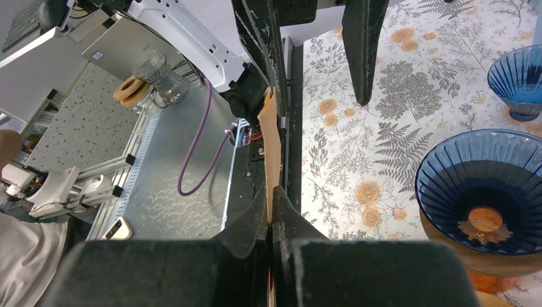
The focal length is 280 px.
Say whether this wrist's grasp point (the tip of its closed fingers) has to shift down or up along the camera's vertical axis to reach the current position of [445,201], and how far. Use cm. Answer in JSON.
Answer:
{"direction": "down", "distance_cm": 2.1}

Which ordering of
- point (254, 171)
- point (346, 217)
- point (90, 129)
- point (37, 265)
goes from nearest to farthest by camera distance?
point (346, 217), point (254, 171), point (37, 265), point (90, 129)

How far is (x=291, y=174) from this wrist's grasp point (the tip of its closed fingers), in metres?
0.385

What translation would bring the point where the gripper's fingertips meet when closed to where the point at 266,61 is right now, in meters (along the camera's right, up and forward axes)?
(-0.003, 0.078, 0.023)

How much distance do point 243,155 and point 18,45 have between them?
63.8cm

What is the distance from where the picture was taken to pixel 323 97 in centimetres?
59.5

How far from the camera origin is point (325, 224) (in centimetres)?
44.5

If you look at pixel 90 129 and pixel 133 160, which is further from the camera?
pixel 90 129

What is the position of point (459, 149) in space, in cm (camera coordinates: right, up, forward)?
(15.4, 0.6, 22.7)

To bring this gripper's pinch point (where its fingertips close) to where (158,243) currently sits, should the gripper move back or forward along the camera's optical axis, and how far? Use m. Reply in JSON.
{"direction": "back", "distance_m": 0.116}

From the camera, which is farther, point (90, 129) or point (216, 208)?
point (90, 129)

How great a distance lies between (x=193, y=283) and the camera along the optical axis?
0.031 metres

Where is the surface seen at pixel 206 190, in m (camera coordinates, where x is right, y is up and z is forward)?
(-0.150, -0.076, 0.615)

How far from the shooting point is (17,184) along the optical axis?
0.847 meters

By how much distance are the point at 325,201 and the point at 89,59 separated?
94.7 cm

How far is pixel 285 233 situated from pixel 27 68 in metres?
2.530

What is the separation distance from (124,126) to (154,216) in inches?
77.83

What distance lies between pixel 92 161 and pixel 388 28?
2.171 meters

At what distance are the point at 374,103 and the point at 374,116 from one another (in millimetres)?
31

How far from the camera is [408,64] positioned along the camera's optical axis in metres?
0.533

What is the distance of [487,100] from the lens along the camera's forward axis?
0.424 m

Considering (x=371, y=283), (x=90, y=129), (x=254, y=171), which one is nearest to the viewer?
(x=371, y=283)

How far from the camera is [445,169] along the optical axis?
0.234m

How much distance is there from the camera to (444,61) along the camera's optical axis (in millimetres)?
496

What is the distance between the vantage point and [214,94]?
812 millimetres

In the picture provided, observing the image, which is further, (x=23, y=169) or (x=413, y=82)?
(x=23, y=169)

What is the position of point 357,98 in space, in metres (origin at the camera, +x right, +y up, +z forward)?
(0.056, 0.039, 0.185)
